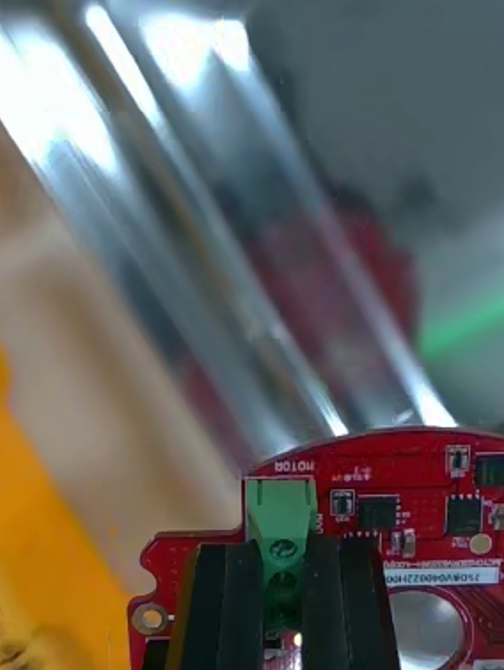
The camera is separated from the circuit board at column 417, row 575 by 12.4cm.
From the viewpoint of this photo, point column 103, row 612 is 21.6cm away.
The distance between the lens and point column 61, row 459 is 22.7cm.
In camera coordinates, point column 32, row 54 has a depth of 17.0cm.
